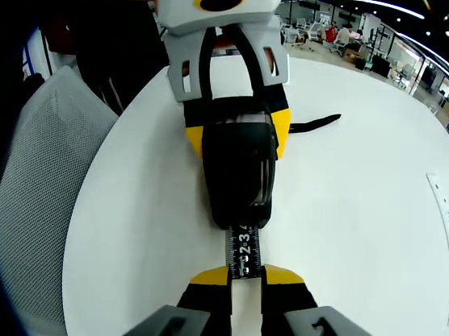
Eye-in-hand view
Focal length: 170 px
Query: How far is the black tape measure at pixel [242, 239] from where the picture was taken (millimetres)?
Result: 119 millimetres.
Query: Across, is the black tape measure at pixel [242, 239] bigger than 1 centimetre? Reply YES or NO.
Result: YES.
